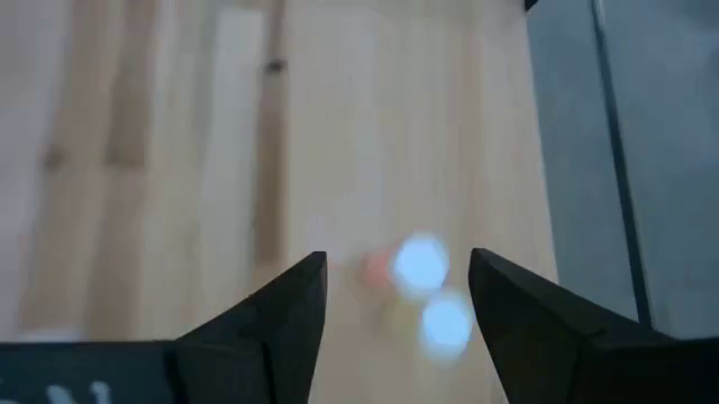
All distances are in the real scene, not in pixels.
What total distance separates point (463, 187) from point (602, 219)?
162.5cm

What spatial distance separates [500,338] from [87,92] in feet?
1.318

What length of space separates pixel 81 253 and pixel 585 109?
6.334 ft

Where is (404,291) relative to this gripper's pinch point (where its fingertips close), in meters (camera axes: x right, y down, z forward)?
(0.009, 0.021, 0.059)

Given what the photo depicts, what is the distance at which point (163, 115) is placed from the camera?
34.9 cm

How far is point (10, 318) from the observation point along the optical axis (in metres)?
0.286

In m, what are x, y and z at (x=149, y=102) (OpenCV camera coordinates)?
(-0.204, -0.098, 0.348)

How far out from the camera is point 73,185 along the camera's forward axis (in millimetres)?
316

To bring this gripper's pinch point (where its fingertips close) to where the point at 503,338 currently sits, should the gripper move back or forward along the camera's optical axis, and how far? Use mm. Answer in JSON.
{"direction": "back", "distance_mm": 26}

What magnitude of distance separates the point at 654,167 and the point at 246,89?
6.661ft

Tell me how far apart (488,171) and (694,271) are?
2026 mm

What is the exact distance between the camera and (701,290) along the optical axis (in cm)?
164.2

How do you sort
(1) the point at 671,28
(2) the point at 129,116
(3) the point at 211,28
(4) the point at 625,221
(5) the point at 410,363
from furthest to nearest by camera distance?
(1) the point at 671,28, (4) the point at 625,221, (3) the point at 211,28, (2) the point at 129,116, (5) the point at 410,363

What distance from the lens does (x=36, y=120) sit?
31.7 centimetres

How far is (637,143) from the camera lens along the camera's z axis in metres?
1.732

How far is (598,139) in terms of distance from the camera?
1658 millimetres

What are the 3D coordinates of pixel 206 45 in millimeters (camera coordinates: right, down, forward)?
(-162, -165, 375)

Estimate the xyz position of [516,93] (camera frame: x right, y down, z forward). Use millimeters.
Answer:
(123, -89, 292)

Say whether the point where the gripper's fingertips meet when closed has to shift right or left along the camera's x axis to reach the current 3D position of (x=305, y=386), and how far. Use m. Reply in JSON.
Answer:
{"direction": "left", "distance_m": 0.024}

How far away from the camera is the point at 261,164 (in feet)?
1.209

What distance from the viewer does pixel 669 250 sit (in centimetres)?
164.9

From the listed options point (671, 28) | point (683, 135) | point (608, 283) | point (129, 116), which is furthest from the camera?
point (671, 28)

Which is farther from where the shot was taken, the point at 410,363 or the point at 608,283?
the point at 608,283

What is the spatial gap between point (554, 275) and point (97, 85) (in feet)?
1.403

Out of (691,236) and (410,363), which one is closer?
(410,363)

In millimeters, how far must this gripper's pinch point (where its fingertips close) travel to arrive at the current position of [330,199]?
126

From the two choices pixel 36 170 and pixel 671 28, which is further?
pixel 671 28
